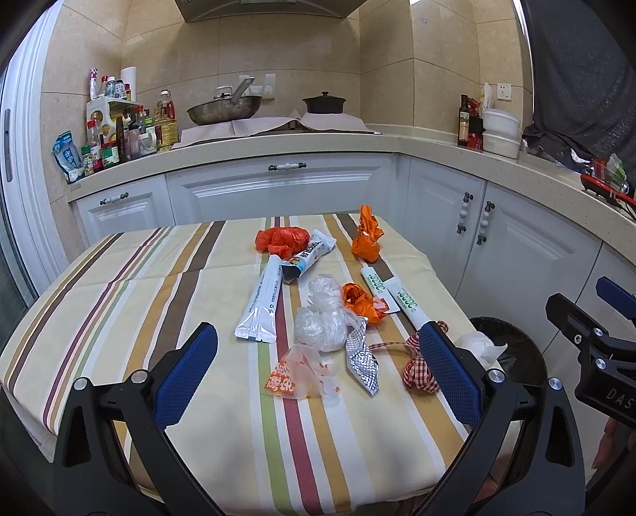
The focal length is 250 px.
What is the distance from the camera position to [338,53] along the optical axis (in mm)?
1005

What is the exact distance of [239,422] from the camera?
16.0 centimetres

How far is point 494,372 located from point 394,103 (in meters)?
1.148

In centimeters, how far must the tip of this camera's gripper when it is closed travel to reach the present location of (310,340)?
9.2

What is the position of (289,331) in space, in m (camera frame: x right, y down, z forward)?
(-0.031, 0.081, 0.254)

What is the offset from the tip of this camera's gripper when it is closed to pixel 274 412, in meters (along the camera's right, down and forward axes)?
(-0.037, 0.094, 0.040)

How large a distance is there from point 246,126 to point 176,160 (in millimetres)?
261

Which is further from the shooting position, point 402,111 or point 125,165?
point 402,111

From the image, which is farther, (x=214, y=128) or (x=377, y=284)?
(x=214, y=128)

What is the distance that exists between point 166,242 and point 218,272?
20.0 cm

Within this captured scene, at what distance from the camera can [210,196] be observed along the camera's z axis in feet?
2.286

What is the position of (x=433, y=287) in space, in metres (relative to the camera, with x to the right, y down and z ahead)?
(0.158, 0.043, 0.314)

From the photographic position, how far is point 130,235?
493mm

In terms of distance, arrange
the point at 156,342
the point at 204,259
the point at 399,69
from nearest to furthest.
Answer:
the point at 156,342, the point at 204,259, the point at 399,69

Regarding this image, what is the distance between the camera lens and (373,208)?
2.947ft

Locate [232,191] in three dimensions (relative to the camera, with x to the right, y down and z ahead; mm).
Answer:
(-270, -202, 711)

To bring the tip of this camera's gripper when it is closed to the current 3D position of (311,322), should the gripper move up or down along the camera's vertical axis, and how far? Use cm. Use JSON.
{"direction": "down", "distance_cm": 2.7}

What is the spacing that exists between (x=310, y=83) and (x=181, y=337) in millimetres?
1309

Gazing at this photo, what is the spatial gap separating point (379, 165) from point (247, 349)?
30.61 inches

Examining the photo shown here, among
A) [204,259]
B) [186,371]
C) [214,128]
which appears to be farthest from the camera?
[214,128]

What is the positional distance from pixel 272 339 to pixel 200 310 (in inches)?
4.23

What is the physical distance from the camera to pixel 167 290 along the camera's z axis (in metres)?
0.307

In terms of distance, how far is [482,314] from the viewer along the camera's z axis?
0.562 m

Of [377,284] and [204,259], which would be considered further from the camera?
[204,259]

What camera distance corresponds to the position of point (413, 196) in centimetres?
79.5

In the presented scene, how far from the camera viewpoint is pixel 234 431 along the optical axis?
15.1 cm

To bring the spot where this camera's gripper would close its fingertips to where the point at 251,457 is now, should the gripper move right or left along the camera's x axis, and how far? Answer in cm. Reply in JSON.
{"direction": "left", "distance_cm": 5.1}
